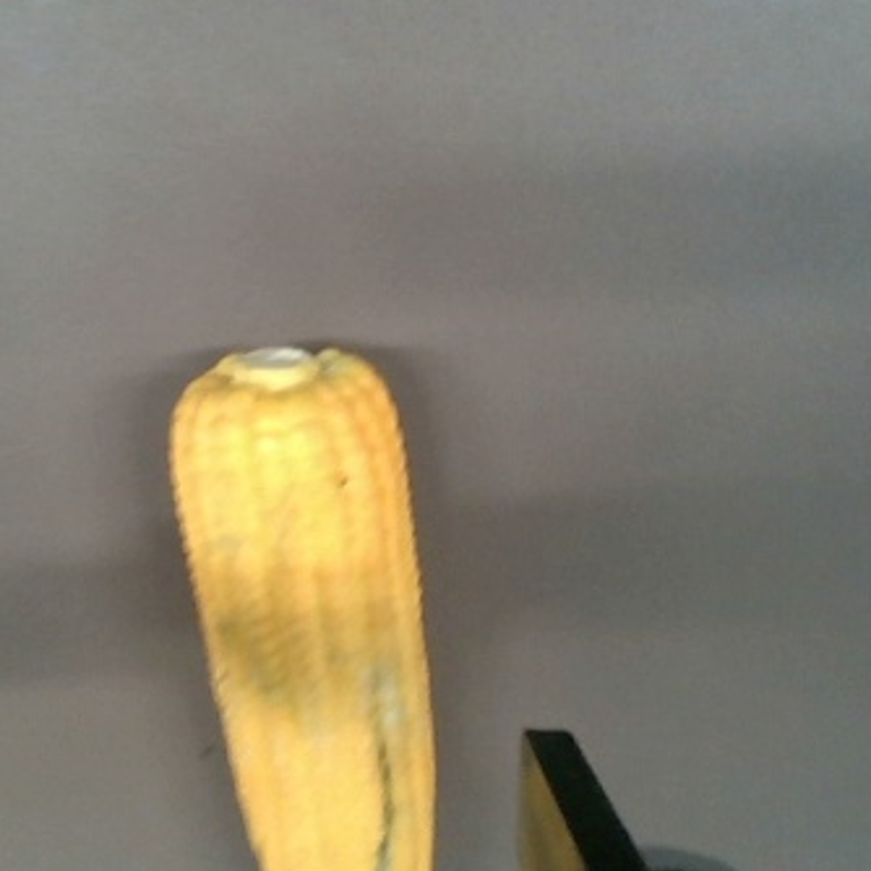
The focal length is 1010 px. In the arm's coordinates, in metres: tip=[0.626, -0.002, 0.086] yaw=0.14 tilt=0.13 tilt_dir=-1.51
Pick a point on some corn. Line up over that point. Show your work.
Corn: pixel (309, 616)
Where the gripper would land: (246, 621)
Offset right in the picture ≈ 0.013 m
Offset up in the picture ≈ 0.002 m
Picture right, in the arm's axes = (cos(yaw), sin(yaw)) = (cos(0.14), sin(0.14)) = (0.990, 0.140)
Picture up, in the arm's axes = (-sin(yaw), cos(yaw)) = (-0.140, 0.990)
Move = offset right * picture right + offset up * picture up = 0.013 * (0.990, 0.140) + 0.002 * (-0.140, 0.990) = (0.013, 0.004) m
Target = tip + move = (0.626, -0.002) + (0.013, 0.004) = (0.639, 0.002) m
Length of the move = sqrt(0.013^2 + 0.004^2) = 0.014 m
Lined up to begin with (within 0.02 m)? 0.014 < 0.02, so yes
